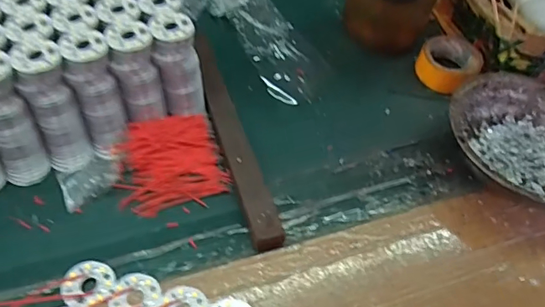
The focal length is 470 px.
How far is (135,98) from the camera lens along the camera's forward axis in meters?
0.350

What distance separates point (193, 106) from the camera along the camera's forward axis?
14.65 inches

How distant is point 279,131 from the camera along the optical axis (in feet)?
1.264

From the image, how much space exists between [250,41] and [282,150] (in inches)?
5.01

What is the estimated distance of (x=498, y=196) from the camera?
362 millimetres

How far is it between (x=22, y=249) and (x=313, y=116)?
23.7 centimetres

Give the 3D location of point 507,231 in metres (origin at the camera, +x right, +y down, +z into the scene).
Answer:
(0.171, 0.057, 0.344)

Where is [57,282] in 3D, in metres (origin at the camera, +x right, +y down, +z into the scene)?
(-0.135, 0.081, 0.296)

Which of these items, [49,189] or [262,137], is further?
[262,137]

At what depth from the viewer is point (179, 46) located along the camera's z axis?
33.8cm

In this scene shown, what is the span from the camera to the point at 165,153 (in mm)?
352

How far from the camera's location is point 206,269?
1.010 feet

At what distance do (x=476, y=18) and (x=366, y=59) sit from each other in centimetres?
10.5

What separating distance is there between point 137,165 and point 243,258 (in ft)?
0.345

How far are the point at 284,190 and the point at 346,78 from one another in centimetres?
13.8

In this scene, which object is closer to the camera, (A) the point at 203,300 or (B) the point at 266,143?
(A) the point at 203,300

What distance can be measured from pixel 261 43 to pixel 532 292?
29.9 cm

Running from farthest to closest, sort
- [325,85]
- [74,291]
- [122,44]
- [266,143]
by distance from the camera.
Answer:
[325,85]
[266,143]
[122,44]
[74,291]

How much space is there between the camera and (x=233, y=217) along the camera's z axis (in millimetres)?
337

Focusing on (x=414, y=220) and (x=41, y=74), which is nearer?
(x=41, y=74)

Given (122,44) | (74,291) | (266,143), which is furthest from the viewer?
(266,143)

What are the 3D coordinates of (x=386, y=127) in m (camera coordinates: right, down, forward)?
(0.096, -0.022, 0.399)

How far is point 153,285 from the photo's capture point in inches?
11.69
